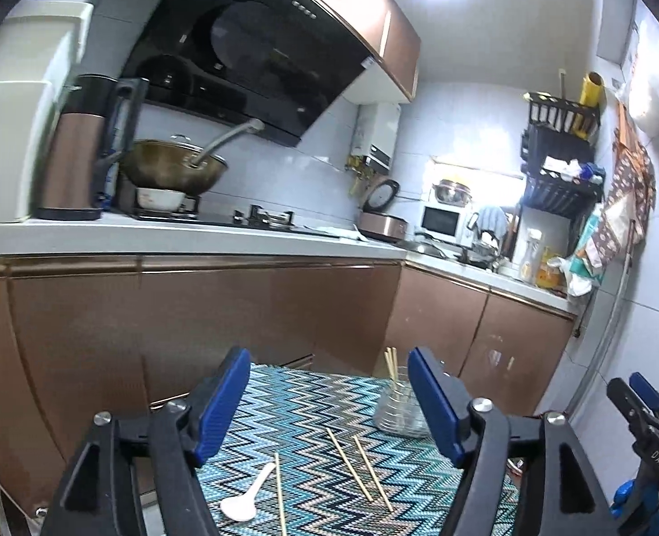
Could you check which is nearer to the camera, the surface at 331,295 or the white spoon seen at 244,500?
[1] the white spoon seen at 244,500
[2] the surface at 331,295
1
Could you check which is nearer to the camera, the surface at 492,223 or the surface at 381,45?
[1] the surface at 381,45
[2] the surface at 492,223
1
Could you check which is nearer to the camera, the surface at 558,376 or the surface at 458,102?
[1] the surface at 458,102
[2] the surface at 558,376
2
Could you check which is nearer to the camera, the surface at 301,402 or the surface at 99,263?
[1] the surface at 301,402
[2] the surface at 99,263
2
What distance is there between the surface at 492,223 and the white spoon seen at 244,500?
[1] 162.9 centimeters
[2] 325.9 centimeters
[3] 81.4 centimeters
1
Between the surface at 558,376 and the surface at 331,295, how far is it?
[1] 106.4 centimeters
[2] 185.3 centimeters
1
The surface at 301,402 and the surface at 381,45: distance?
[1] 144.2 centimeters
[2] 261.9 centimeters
1
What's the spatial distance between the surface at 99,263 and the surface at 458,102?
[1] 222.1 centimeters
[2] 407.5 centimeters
1
